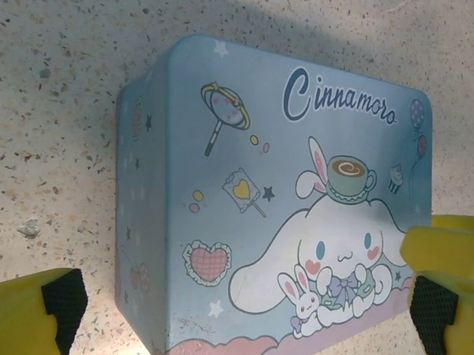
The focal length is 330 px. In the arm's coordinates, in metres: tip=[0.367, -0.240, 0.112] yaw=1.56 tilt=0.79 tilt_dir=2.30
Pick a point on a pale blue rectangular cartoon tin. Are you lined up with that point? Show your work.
Pale blue rectangular cartoon tin: at (275, 172)
Going straight down, the gripper lands at: (202, 267)
Gap right in the picture: about 0.032 m
Gap up in the picture: about 0.032 m
Picture right, in the arm's axes = (cos(yaw), sin(yaw)) = (cos(1.56), sin(1.56)) = (0.011, 1.000)
Picture up, in the arm's axes = (-sin(yaw), cos(yaw)) = (-1.000, 0.011)
Move = gap right * picture right + gap up * picture up = 0.032 * (0.011, 1.000) + 0.032 * (-1.000, 0.011) = (-0.032, 0.032) m
Goal = tip + move = (0.367, -0.240) + (-0.032, 0.032) = (0.335, -0.208) m
Length of the move = sqrt((-0.032)^2 + 0.032^2) = 0.045 m
Lined up (within 0.02 m)? 0.045 >= 0.02, so no
